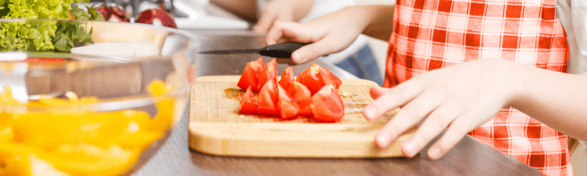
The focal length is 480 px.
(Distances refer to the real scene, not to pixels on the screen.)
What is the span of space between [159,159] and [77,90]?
16 centimetres

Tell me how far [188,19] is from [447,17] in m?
1.07

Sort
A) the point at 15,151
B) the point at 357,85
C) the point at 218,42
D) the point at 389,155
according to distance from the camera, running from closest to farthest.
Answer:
the point at 15,151 → the point at 389,155 → the point at 357,85 → the point at 218,42

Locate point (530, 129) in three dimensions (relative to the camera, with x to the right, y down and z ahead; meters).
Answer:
(0.48, 0.08, 0.97)

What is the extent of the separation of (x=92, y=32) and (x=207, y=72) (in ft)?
1.31

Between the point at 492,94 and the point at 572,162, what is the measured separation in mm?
1173

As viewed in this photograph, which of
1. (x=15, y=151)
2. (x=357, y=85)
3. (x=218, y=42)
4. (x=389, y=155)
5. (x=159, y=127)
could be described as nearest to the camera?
(x=15, y=151)

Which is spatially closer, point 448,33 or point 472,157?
point 472,157

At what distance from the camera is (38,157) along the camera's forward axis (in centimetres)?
35

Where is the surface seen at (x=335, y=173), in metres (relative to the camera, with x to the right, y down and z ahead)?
(0.05, 0.09, 0.53)

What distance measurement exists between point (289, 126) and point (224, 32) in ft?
3.54

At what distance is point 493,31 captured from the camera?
0.98m

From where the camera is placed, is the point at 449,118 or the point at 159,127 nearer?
the point at 159,127

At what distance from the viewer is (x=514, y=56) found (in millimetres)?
972

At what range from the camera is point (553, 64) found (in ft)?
3.16

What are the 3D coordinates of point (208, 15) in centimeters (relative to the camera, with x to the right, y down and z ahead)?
(-34, -29, 194)

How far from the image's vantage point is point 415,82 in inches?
24.0

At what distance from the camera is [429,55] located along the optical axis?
41.7 inches

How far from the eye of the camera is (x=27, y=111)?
0.35 m

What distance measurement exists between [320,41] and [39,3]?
59cm

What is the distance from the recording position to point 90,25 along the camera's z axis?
62cm

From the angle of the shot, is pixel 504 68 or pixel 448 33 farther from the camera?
pixel 448 33

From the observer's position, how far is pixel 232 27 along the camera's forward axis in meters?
1.75
